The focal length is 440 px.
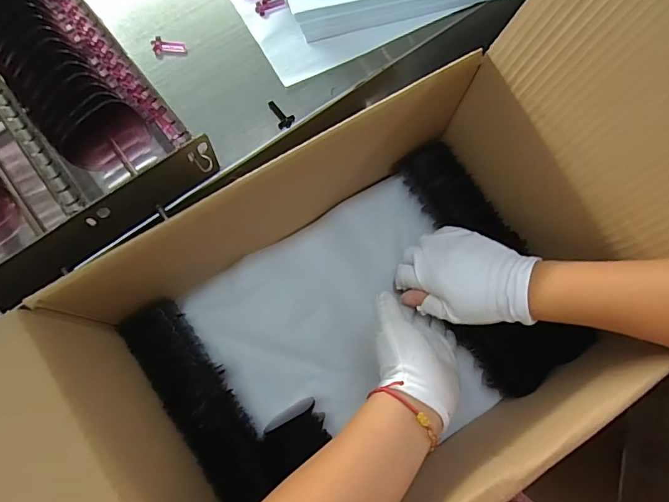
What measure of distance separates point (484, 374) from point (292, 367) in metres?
0.199

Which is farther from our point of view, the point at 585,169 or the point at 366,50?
the point at 366,50

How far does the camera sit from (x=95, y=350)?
363 millimetres

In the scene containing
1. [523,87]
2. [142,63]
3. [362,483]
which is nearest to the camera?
[362,483]

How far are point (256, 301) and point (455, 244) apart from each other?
21.3 centimetres

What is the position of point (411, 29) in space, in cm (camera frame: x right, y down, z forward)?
(7.5, -21.7, 43.7)

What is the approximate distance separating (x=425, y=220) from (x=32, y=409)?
1.361 feet

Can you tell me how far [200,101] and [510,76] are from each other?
27.0 centimetres

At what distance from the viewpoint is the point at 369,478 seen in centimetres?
27.4

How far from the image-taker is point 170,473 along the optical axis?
0.343m

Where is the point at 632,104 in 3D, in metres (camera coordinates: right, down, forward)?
(0.213, -0.104, 0.318)

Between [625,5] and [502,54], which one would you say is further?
[502,54]

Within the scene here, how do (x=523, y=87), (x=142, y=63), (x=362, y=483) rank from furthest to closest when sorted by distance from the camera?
(x=142, y=63)
(x=523, y=87)
(x=362, y=483)

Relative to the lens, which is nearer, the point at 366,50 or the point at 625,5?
the point at 625,5

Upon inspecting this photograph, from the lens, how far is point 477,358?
457 mm

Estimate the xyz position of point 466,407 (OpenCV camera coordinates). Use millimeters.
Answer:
(136, 162, 452)

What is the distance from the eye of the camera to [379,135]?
0.417 meters

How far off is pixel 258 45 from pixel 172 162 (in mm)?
169

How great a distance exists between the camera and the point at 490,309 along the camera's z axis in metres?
0.384

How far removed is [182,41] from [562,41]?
13.07 inches

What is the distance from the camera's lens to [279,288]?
1.566 feet

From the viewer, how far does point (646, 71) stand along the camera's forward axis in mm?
302

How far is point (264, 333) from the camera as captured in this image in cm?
46.4
